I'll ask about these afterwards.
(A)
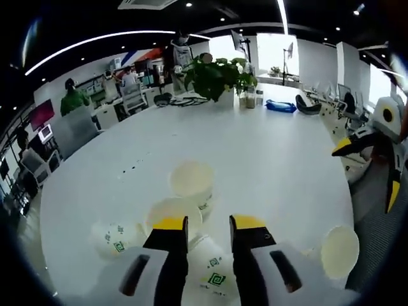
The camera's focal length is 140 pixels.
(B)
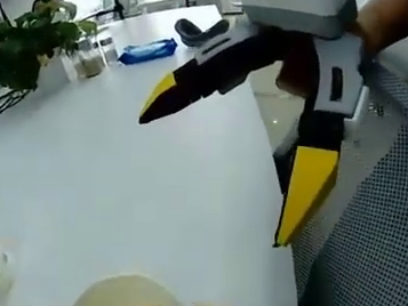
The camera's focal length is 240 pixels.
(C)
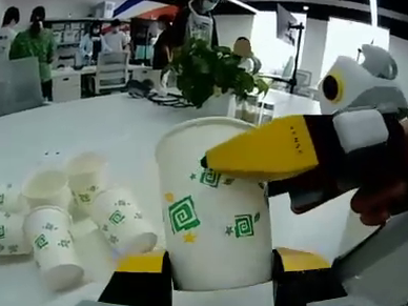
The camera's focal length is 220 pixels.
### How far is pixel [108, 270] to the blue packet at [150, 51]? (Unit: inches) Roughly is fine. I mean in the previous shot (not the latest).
24 in

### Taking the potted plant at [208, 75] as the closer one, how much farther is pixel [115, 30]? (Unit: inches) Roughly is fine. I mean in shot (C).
129 in

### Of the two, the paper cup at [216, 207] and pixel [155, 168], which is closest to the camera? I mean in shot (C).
The paper cup at [216, 207]

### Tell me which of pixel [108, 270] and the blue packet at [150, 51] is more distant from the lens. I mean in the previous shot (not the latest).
The blue packet at [150, 51]

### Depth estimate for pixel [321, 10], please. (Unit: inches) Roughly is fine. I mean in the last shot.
170 in

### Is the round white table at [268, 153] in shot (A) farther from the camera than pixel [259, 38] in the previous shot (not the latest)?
Yes

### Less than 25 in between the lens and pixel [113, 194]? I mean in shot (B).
Yes

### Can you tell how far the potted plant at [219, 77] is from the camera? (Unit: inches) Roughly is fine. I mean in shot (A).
21 in

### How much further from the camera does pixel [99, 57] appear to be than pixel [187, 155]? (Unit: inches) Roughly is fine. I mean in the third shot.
94 in

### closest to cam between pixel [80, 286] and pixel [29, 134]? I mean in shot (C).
Pixel [80, 286]

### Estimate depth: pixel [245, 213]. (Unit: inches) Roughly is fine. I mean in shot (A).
9 in

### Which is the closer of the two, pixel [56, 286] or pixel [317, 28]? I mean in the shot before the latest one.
Pixel [317, 28]

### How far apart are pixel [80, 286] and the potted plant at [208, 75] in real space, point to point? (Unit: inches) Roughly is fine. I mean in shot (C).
27 in

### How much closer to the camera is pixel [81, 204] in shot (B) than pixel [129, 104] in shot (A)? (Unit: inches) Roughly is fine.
80 in

